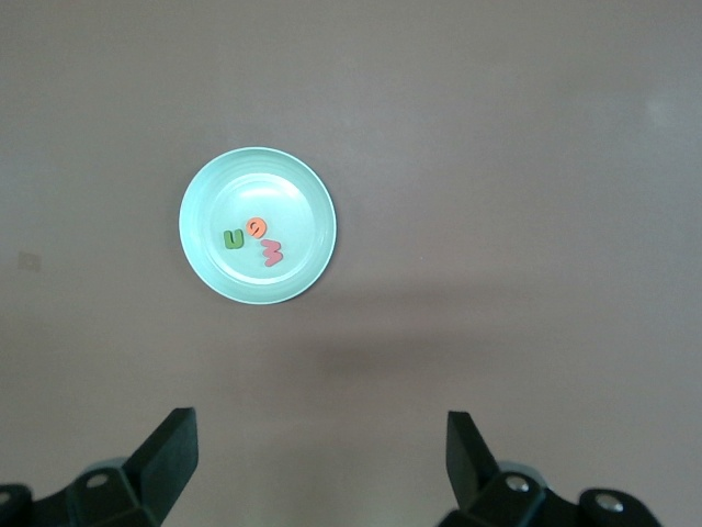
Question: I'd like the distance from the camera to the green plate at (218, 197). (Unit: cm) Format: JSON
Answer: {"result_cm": 55.1}

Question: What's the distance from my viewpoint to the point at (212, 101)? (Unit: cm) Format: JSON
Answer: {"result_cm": 54.0}

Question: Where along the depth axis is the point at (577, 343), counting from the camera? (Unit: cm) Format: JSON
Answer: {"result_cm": 57.4}

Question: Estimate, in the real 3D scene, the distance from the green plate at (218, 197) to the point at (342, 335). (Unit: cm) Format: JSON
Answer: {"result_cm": 24.5}

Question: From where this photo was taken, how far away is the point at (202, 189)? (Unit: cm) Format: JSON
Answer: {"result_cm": 54.0}

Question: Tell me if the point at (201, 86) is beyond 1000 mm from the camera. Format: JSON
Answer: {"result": false}

